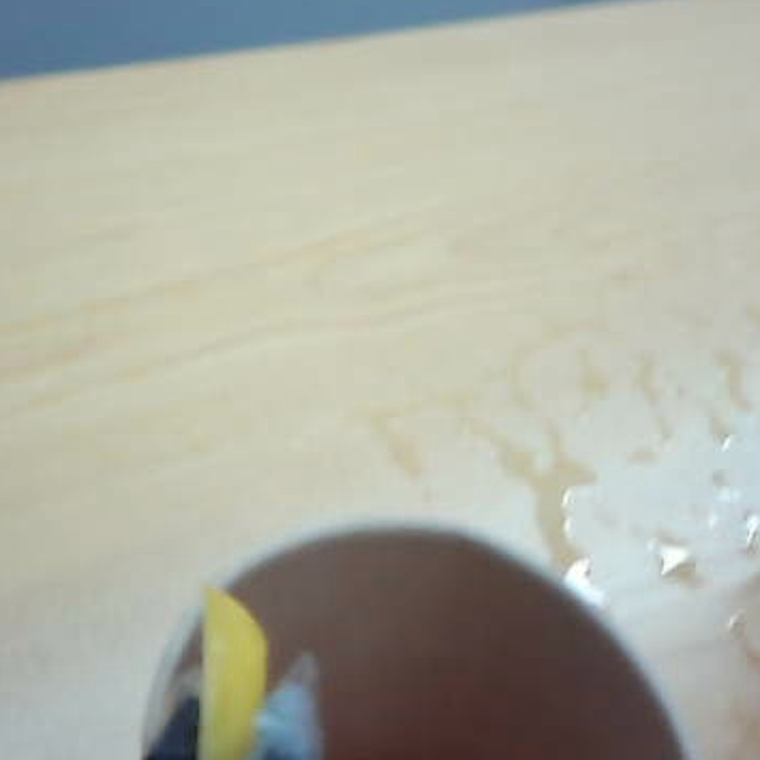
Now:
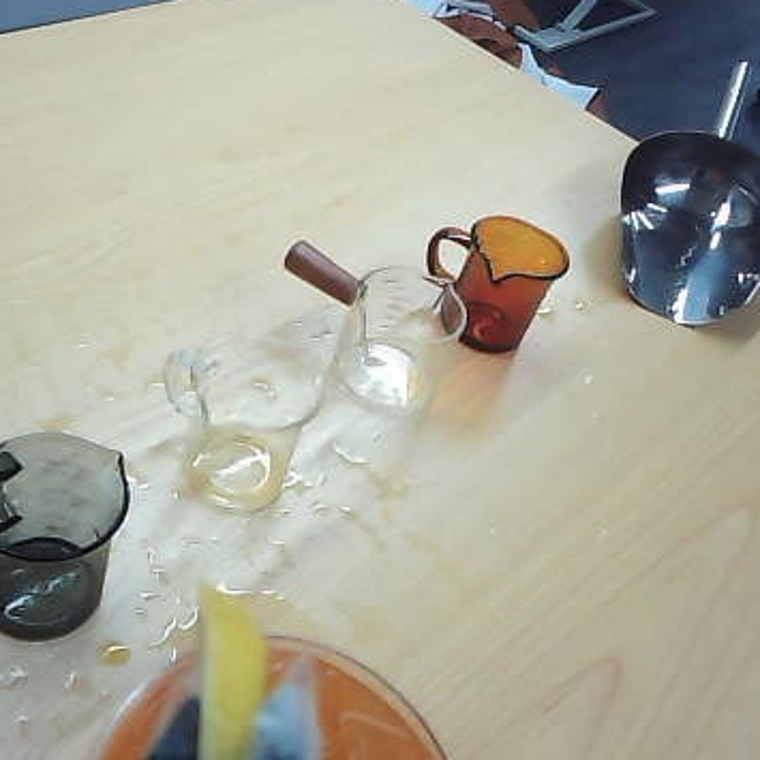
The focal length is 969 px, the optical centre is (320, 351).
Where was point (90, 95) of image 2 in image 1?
[720, 66]
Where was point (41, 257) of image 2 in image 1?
[739, 222]
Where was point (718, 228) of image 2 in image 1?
out of view
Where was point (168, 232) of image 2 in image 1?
out of view
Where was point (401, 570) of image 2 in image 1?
out of view
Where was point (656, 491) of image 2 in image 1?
out of view
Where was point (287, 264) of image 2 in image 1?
out of view
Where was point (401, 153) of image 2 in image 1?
out of view
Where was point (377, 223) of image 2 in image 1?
out of view
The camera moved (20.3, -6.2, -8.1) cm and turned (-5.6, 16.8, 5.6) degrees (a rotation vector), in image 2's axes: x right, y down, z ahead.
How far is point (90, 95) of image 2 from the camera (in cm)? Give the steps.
Match in image 1: (720, 66)
Lens distortion: small
Without the rotation = (720, 66) rotated by (5.6, -16.8, -5.6) degrees = (391, -40)
Disparity in x = 391 - 90 = 301 px
Pixels from centre = 391 - 320 = 71 px
Depth = (focal length * move right - pixels from centre * move ahead) / disparity = (969 * 20.3 - 71 * (-8.1)) / 301 = (19670.7 - (-575.1)) / 301 = 20245.8 / 301 = 67.3 cm
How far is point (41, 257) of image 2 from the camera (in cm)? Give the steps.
Match in image 1: (739, 222)
Lens distortion: small
Without the rotation = (739, 222) rotated by (5.6, -16.8, -5.6) degrees = (419, 112)
Disparity in x = 419 - 41 = 378 px
Pixels from centre = 419 - 320 = 99 px
Depth = (focal length * move right - pixels from centre * move ahead) / disparity = (969 * 20.3 - 99 * (-8.1)) / 378 = (19670.7 - (-801.9)) / 378 = 20472.6 / 378 = 54.2 cm
